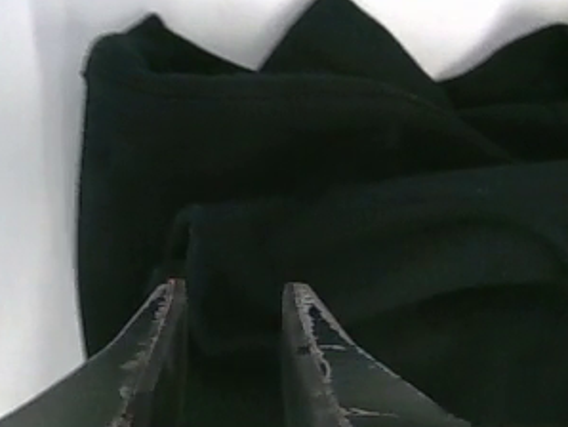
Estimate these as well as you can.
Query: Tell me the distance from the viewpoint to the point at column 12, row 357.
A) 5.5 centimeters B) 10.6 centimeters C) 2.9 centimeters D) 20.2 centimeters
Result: D) 20.2 centimeters
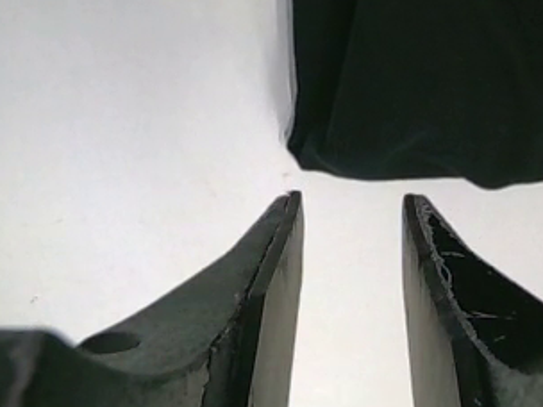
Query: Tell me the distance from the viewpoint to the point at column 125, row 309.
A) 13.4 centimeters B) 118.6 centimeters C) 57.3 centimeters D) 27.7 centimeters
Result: D) 27.7 centimeters
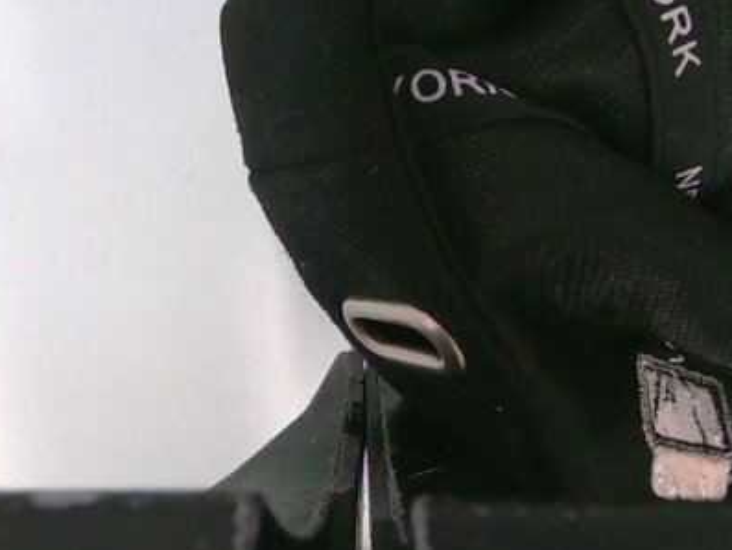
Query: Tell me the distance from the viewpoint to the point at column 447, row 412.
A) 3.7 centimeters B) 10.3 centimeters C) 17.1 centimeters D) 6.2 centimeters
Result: B) 10.3 centimeters
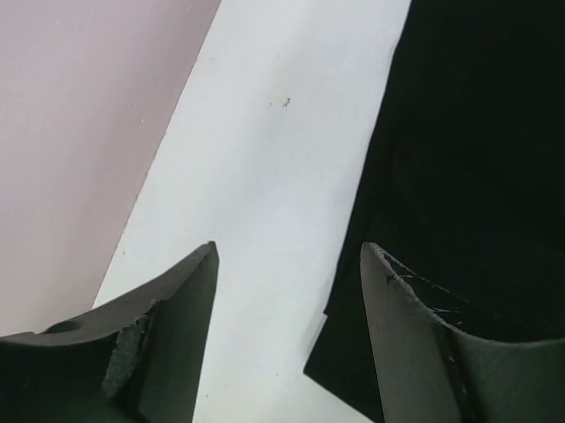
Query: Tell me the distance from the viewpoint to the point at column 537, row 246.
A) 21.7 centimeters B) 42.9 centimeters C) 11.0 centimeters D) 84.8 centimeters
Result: A) 21.7 centimeters
